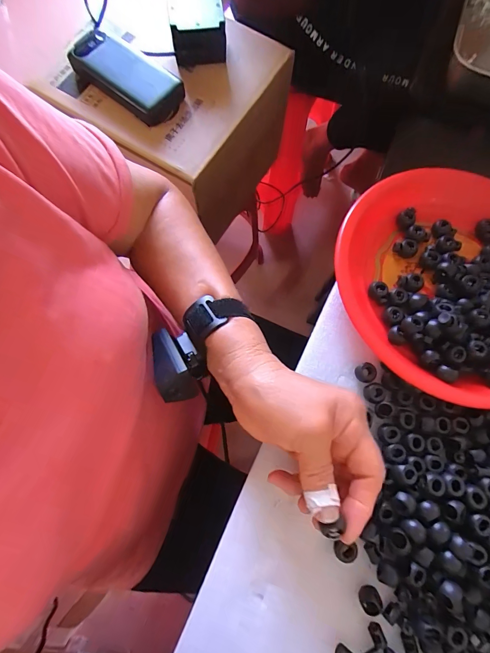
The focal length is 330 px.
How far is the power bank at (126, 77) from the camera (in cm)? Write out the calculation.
Endpoints: (77, 41), (177, 111)
Actual size ≈ 16.6 cm
Size in pixels = √((177 − 77)² + (111 − 41)²) = 122 px
Depth = focal length × actual size ÷ size in pixels = 330 × 16.6 ÷ 122 = 44.9 cm
